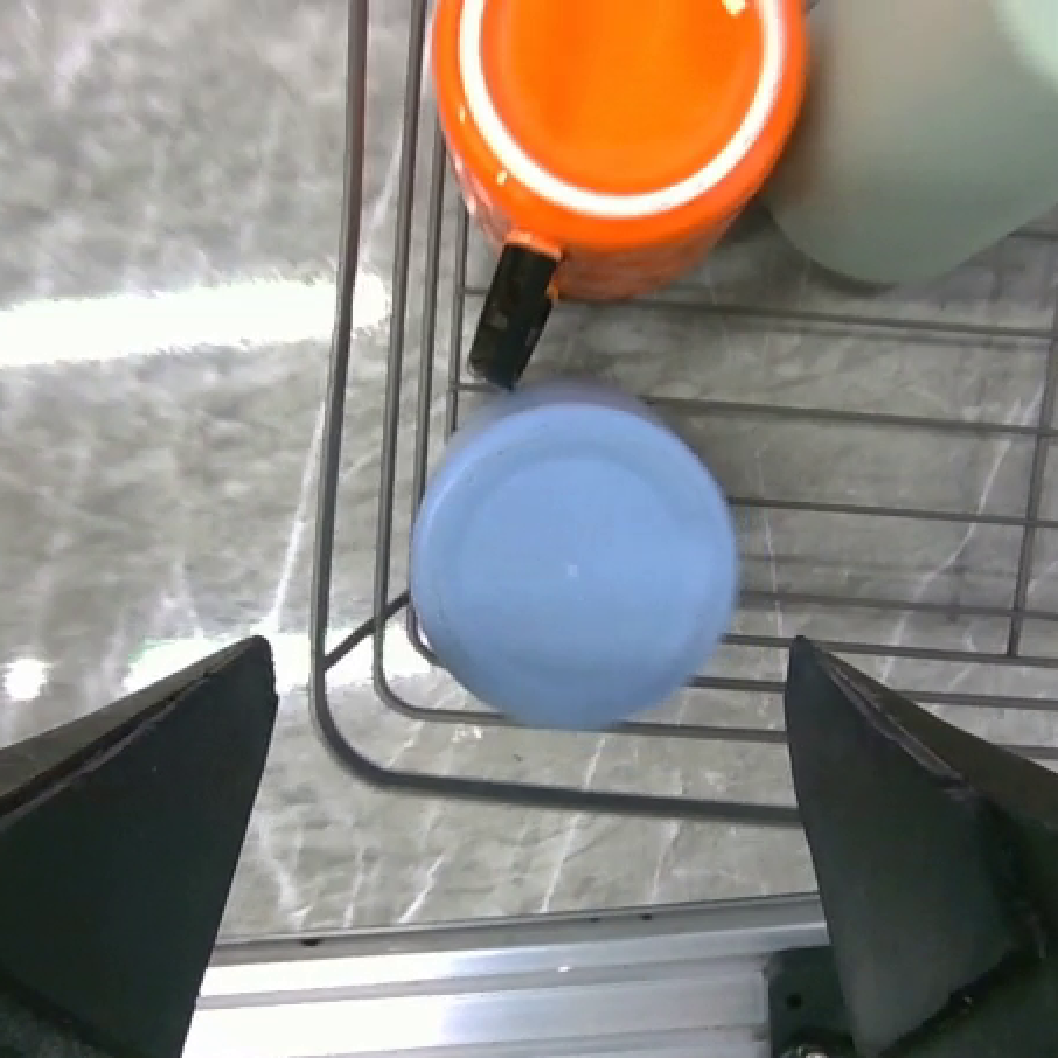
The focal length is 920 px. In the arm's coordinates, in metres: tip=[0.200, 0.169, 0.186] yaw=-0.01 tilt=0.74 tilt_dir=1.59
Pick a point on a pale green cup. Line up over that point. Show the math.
Pale green cup: at (1007, 120)
Going straight down, the gripper lands at: (532, 641)
Error right in the image ≈ 0.090 m
Error up in the image ≈ 0.098 m
Image right, in the arm's axes = (cos(yaw), sin(yaw)) = (cos(-0.01), sin(-0.01)) = (1.000, -0.010)
Image up, in the arm's axes = (-sin(yaw), cos(yaw)) = (0.010, 1.000)
Move = error right × image right + error up × image up = 0.090 × (1.000, -0.010) + 0.098 × (0.010, 1.000) = (0.091, 0.097) m
Target = tip + move = (0.200, 0.169) + (0.091, 0.097) = (0.291, 0.266) m
Distance to move = √(0.091² + 0.097²) = 0.133 m
Lined up to begin with (within 0.02 m)? 0.133 ≥ 0.02, so no
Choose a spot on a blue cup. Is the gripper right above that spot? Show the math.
Blue cup: at (575, 554)
Going straight down, the gripper lands at: (532, 641)
Error right in the image ≈ 0.008 m
Error up in the image ≈ 0.016 m
Image right, in the arm's axes = (cos(yaw), sin(yaw)) = (cos(-0.01), sin(-0.01)) = (1.000, -0.010)
Image up, in the arm's axes = (-sin(yaw), cos(yaw)) = (0.010, 1.000)
Move = error right × image right + error up × image up = 0.008 × (1.000, -0.010) + 0.016 × (0.010, 1.000) = (0.008, 0.016) m
Target = tip + move = (0.200, 0.169) + (0.008, 0.016) = (0.208, 0.185) m
Distance to move = √(0.008² + 0.016²) = 0.018 m
Lined up (within 0.02 m)? 0.018 < 0.02, so yes
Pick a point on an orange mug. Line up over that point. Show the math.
Orange mug: at (615, 106)
Going straight down, the gripper lands at: (532, 641)
Error right in the image ≈ 0.016 m
Error up in the image ≈ 0.108 m
Image right, in the arm's axes = (cos(yaw), sin(yaw)) = (cos(-0.01), sin(-0.01)) = (1.000, -0.010)
Image up, in the arm's axes = (-sin(yaw), cos(yaw)) = (0.010, 1.000)
Move = error right × image right + error up × image up = 0.016 × (1.000, -0.010) + 0.108 × (0.010, 1.000) = (0.017, 0.108) m
Target = tip + move = (0.200, 0.169) + (0.017, 0.108) = (0.217, 0.277) m
Distance to move = √(0.017² + 0.108²) = 0.109 m
Lined up to begin with (within 0.02 m)? 0.109 ≥ 0.02, so no
